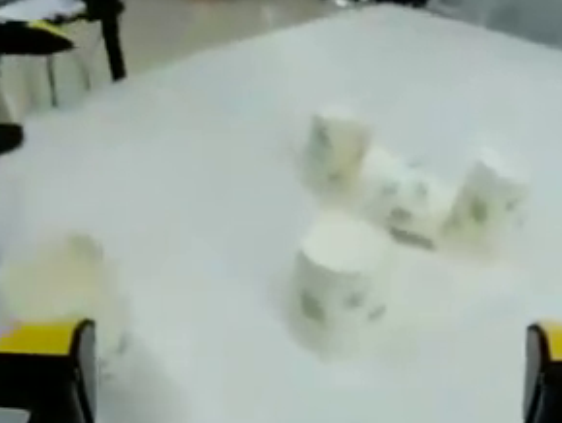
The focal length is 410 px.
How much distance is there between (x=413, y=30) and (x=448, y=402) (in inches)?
34.28

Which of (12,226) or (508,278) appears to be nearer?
(508,278)

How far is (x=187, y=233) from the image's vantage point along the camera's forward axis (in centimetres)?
36.4

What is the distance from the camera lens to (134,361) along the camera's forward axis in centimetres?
26.1

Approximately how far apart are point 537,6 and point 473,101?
55.9 centimetres

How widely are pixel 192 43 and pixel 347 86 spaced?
3138mm

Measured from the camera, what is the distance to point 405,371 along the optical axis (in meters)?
0.250

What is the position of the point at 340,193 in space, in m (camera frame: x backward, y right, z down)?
(-0.389, 0.056, -0.017)

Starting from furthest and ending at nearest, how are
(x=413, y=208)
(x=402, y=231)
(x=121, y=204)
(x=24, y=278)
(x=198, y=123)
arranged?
(x=198, y=123), (x=121, y=204), (x=402, y=231), (x=413, y=208), (x=24, y=278)

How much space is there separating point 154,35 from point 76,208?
3.793m

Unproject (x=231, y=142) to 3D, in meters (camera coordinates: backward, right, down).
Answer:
(-0.484, -0.059, -0.081)

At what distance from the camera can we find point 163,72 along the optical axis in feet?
2.244

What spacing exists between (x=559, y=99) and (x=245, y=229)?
56.1cm

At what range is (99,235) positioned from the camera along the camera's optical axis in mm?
362

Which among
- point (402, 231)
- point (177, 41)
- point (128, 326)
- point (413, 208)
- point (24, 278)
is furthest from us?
point (177, 41)

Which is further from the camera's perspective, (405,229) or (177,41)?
(177,41)

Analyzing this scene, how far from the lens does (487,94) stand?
0.574 meters

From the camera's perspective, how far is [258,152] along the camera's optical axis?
464 millimetres

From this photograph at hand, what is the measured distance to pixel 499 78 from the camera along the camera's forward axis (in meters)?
0.625

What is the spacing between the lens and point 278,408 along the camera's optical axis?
23.6 centimetres

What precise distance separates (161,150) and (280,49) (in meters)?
0.395

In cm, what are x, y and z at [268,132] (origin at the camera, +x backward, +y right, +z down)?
(-49.7, -1.6, -9.6)

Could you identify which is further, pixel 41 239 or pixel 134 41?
pixel 134 41
